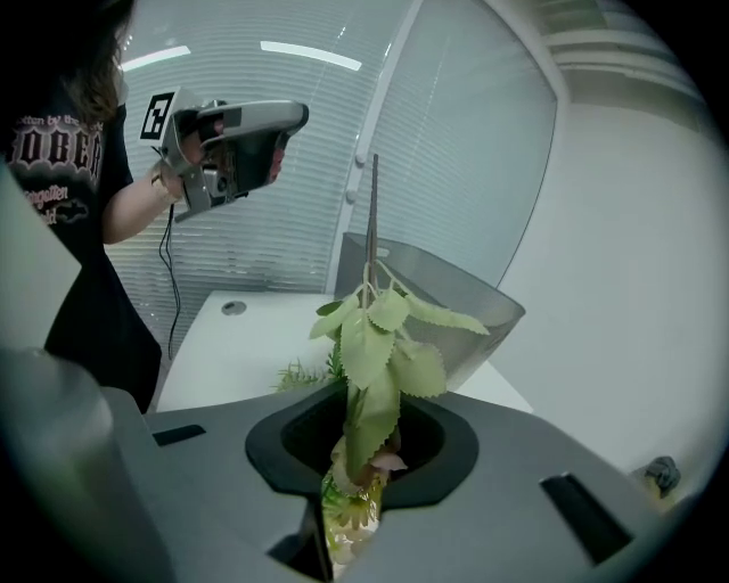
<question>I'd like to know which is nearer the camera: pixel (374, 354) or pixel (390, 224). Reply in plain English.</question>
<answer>From the camera's viewpoint, the closer of pixel (374, 354) and pixel (390, 224) is pixel (374, 354).</answer>
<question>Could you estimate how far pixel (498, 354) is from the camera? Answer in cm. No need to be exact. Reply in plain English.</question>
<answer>The estimated depth of pixel (498, 354) from the camera is 108 cm.</answer>
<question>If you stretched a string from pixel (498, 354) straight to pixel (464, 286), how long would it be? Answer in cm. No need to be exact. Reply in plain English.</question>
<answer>The Euclidean distance from pixel (498, 354) to pixel (464, 286) measures 116 cm.</answer>
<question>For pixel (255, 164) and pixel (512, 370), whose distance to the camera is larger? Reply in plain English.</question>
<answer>Of the pair pixel (255, 164) and pixel (512, 370), the one farther out is pixel (512, 370).</answer>
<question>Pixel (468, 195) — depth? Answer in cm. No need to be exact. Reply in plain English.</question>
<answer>Pixel (468, 195) lies at roughly 62 cm from the camera.</answer>
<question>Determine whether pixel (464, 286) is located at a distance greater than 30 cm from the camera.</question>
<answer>Yes</answer>
